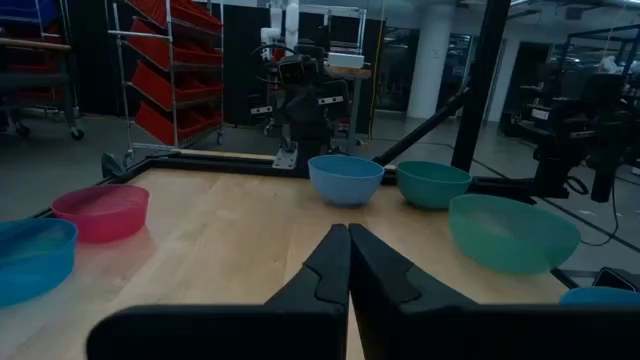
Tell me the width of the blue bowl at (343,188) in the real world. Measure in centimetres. 13.0 cm
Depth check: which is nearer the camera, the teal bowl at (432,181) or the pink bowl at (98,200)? The pink bowl
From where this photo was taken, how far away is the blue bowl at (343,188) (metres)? 0.593 m
